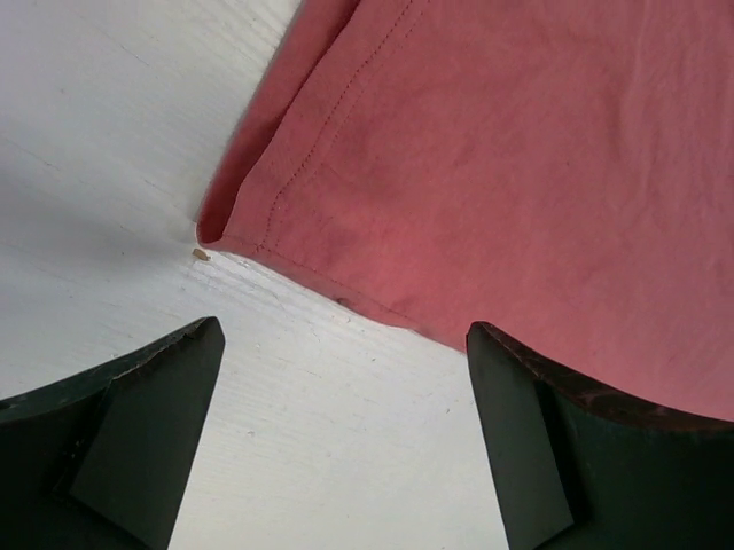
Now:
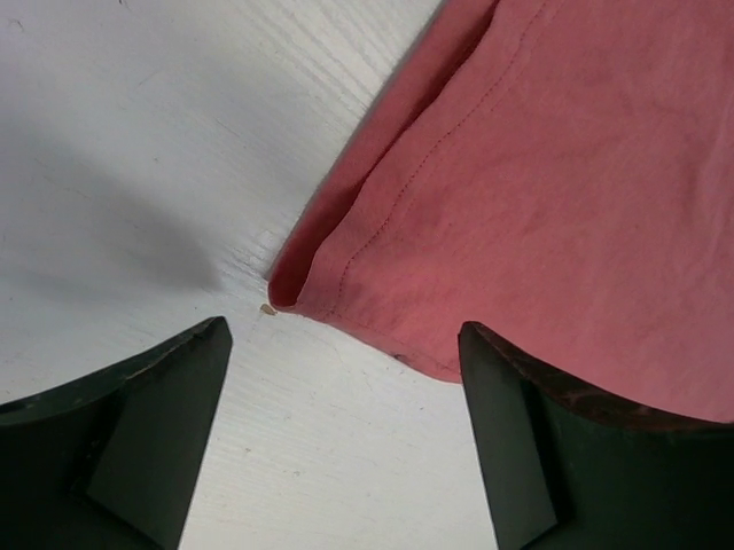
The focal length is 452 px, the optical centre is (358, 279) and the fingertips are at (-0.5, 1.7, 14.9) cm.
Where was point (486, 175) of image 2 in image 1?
[410, 107]
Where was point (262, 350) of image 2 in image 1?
[198, 299]
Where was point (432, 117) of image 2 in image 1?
[347, 44]
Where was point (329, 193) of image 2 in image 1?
[250, 126]
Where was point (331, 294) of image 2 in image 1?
[259, 228]
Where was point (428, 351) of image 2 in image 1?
[369, 293]
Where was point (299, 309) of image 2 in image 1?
[227, 244]
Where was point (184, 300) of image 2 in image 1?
[109, 245]
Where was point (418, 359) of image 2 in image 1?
[360, 302]
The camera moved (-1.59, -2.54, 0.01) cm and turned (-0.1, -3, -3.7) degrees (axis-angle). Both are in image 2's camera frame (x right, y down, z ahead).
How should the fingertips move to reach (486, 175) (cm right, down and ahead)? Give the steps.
Match in image 1: (410, 107)
Lens distortion: small
Corrected for the turn = (410, 107) rotated by (0.1, 3, 3.7) degrees = (445, 109)
Shift in y = 109 - 175 = -66 px
Pixels from centre = 109 - 279 = -170 px
Depth = (focal length * move down - pixels from centre * move ahead) / shift = (452 * (-2.54) - (-170) * 0.01) / (-66) = (-1148.08 - (-1.7)) / (-66) = -1146.38 / (-66) = 17.4 cm
Right of the camera = (x - centre x) * depth / focal length = (486 - 358) * 17.4 / 452 = 4.9 cm
Down from the camera = (y - centre y) * depth / focal length = (175 - 279) * 17.4 / 452 = -4.0 cm
Offset = (right, down, depth) - fingertips = (4.9, -4.0, 17.4) - (-0.5, 1.7, 14.9) = (5.4, -5.7, 2.5) cm
Between the fingers? no
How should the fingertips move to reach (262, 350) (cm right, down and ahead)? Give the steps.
Match in image 1: (198, 299)
Lens distortion: small
Corrected for the turn = (198, 299) rotated by (0.1, 3, 3.7) degrees = (223, 288)
Shift in y = 288 - 350 = -62 px
Pixels from centre = 288 - 279 = 9 px
Depth = (focal length * move down - pixels from centre * move ahead) / shift = (452 * (-2.54) - 9 * 0.01) / (-62) = (-1148.08 - 0.09) / (-62) = -1148.17 / (-62) = 18.5 cm
Right of the camera = (x - centre x) * depth / focal length = (262 - 358) * 18.5 / 452 = -3.9 cm
Down from the camera = (y - centre y) * depth / focal length = (350 - 279) * 18.5 / 452 = 2.9 cm
Offset = (right, down, depth) - fingertips = (-3.9, 2.9, 18.5) - (-0.5, 1.7, 14.9) = (-3.4, 1.2, 3.6) cm
Between the fingers? no
